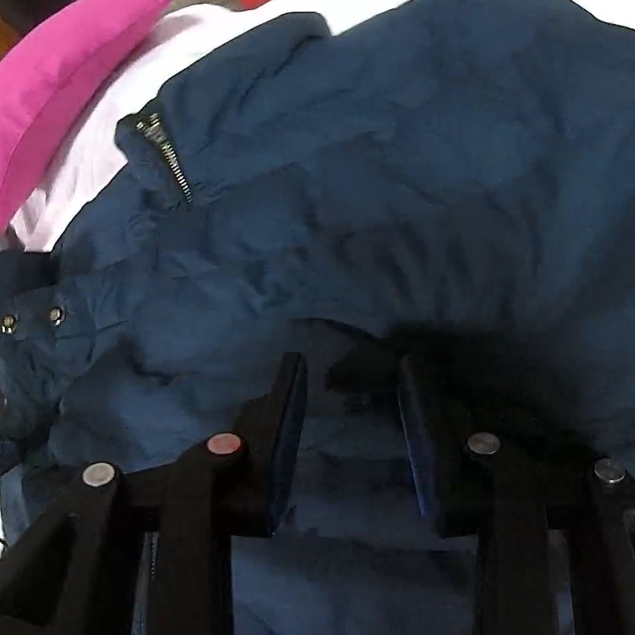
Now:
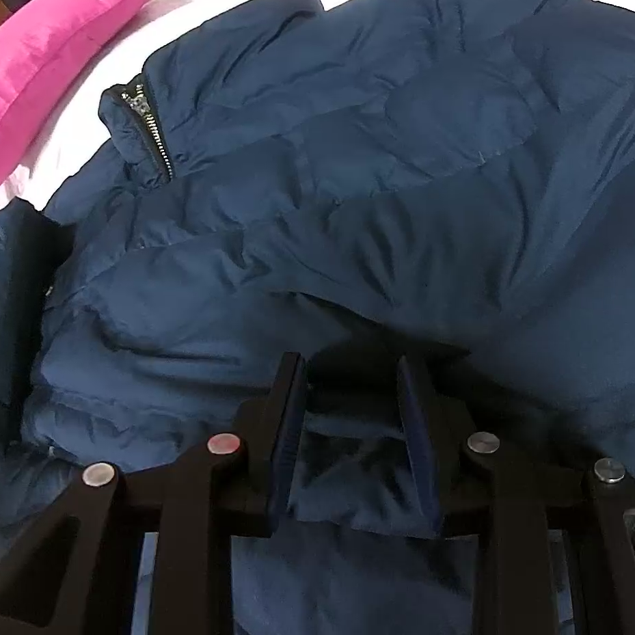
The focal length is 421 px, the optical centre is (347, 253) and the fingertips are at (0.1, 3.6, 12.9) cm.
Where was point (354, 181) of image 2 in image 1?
[368, 210]
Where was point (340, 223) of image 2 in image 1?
[356, 252]
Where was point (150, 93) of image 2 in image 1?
[165, 123]
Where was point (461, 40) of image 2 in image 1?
[468, 64]
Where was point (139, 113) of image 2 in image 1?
[155, 142]
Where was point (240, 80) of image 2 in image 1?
[255, 108]
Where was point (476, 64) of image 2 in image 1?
[484, 89]
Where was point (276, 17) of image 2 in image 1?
[285, 43]
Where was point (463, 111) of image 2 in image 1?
[473, 138]
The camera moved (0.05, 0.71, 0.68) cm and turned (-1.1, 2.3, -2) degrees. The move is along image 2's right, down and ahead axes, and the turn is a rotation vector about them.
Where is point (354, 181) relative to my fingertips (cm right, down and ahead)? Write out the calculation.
Same point in image 1: (368, 210)
Lens distortion: small
With the camera's turn undone = (368, 210) rotated by (1.1, -2.3, 2) degrees = (353, 202)
Disparity in y = 202 − 181 = 21 px
Pixels from centre = 202 − 253 = -51 px
Depth = (focal length × move down − pixels from centre × move ahead) ÷ disparity = (421 × 0.71 − (-51) × 0.68) ÷ 21 = (298.91 − (-34.68)) ÷ 21 = 333.59 ÷ 21 = 15.9 cm
Right of the camera = (x − centre x) × depth ÷ focal length = (354 − 347) × 15.9 ÷ 421 = 0.3 cm
Down from the camera = (y − centre y) × depth ÷ focal length = (181 − 253) × 15.9 ÷ 421 = -2.7 cm
Offset = (right, down, depth) − fingertips = (0.3, -2.7, 15.9) − (0.1, 3.6, 12.9) = (0.2, -6.3, 3.0) cm
Would the fingertips close on that exact spot? no
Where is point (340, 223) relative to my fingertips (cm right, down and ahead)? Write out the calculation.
Same point in image 1: (356, 252)
Lens distortion: small
With the camera's turn undone = (356, 252) rotated by (1.1, -2.3, 2) degrees = (339, 244)
Disparity in y = 244 − 223 = 21 px
Pixels from centre = 244 − 253 = -9 px
Depth = (focal length × move down − pixels from centre × move ahead) ÷ disparity = (421 × 0.71 − (-9) × 0.68) ÷ 21 = (298.91 − (-6.12)) ÷ 21 = 305.03 ÷ 21 = 14.5 cm
Right of the camera = (x − centre x) × depth ÷ focal length = (340 − 347) × 14.5 ÷ 421 = -0.2 cm
Down from the camera = (y − centre y) × depth ÷ focal length = (223 − 253) × 14.5 ÷ 421 = -1.0 cm
Offset = (right, down, depth) − fingertips = (-0.2, -1.0, 14.5) − (0.1, 3.6, 12.9) = (-0.3, -4.6, 1.6) cm
Would the fingertips close on that exact spot? no
